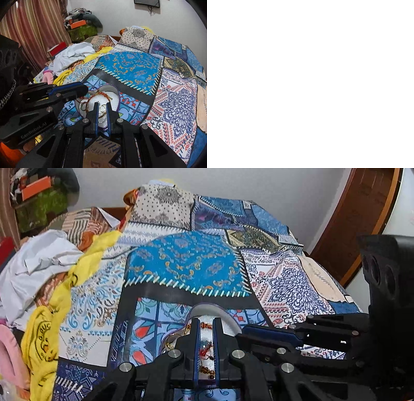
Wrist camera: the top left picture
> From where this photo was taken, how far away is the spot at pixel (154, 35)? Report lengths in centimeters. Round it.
About 43 cm.
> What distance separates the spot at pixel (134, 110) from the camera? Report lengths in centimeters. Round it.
About 17 cm from the camera.
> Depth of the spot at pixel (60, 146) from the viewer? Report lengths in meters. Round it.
About 0.05 m from the camera.
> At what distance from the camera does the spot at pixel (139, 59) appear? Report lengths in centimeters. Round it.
The depth is 28 cm.
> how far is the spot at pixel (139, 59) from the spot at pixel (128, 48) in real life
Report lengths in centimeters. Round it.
Just about 22 cm.
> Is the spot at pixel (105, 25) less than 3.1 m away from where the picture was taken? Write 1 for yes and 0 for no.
1
